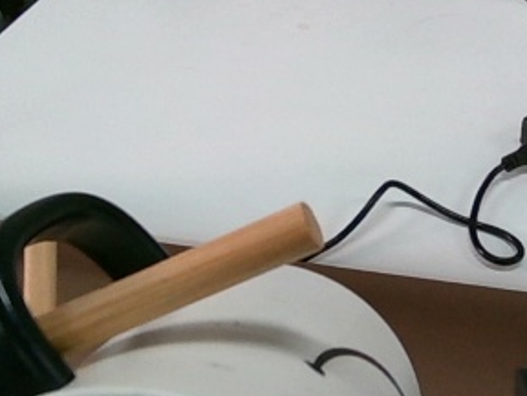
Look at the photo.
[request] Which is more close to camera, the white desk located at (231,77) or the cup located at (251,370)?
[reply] the cup
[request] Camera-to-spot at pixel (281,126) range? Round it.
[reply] about 0.70 m
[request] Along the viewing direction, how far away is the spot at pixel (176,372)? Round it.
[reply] about 0.13 m
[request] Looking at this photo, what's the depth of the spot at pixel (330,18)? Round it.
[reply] about 0.83 m
